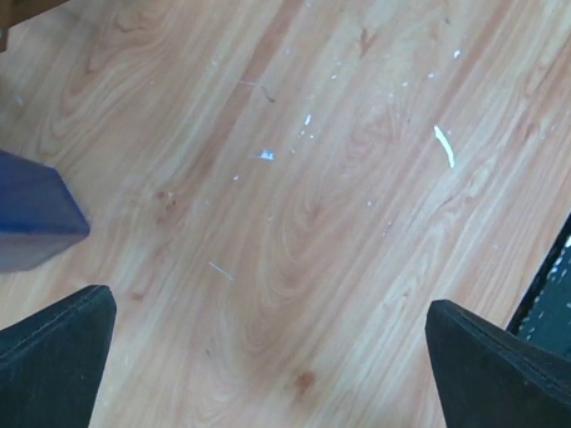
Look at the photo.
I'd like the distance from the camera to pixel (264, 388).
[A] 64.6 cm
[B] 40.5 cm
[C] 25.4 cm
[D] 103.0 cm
B
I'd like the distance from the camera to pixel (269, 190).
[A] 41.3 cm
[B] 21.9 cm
A
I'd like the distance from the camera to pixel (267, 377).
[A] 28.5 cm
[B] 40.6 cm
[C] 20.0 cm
B
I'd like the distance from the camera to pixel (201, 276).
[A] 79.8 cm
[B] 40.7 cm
B
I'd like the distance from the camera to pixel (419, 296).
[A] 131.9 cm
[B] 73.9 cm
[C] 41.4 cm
C
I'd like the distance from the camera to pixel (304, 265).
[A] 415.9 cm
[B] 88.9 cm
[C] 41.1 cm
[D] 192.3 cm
C
